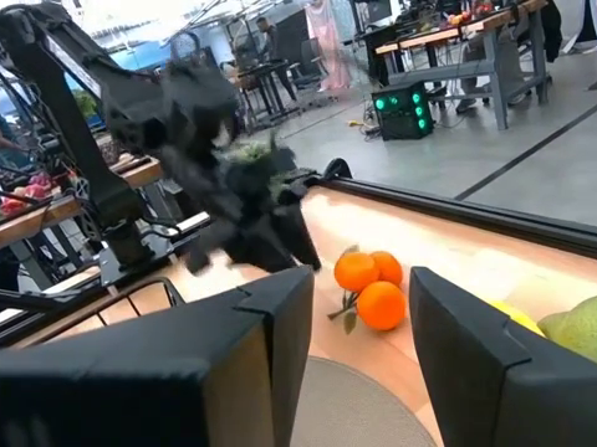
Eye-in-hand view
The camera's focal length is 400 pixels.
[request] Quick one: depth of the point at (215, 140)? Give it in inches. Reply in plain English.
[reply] From the viewpoint of this photo, the point at (215, 140) is 16 inches away.
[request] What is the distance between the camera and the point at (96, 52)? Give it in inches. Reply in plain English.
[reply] The range from the camera to the point at (96, 52) is 20 inches.
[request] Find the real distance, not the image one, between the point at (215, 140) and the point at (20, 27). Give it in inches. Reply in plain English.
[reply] Measured in 3D, the distance from the point at (215, 140) to the point at (20, 27) is 14 inches.
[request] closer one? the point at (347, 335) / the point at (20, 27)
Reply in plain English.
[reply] When the point at (347, 335) and the point at (20, 27) are compared by distance to the camera, the closer is the point at (347, 335).
